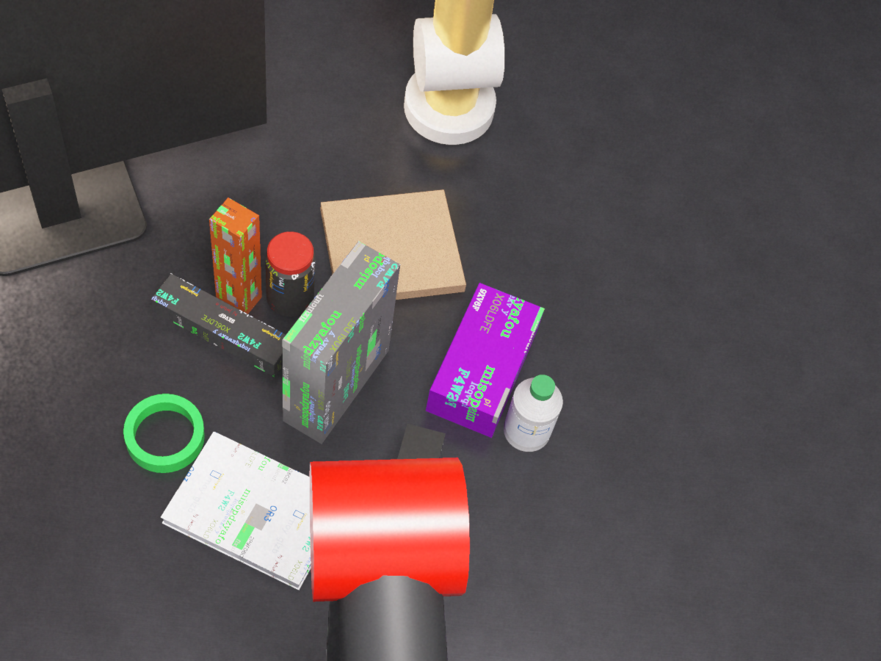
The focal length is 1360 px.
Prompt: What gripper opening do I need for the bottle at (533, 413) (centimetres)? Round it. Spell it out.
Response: Six centimetres.

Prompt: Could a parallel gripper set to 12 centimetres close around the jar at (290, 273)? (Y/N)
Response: Y.

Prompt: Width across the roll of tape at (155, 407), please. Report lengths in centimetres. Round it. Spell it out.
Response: Ten centimetres.

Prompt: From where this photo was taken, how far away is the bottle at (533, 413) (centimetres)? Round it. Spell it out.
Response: One hundred seventy centimetres.

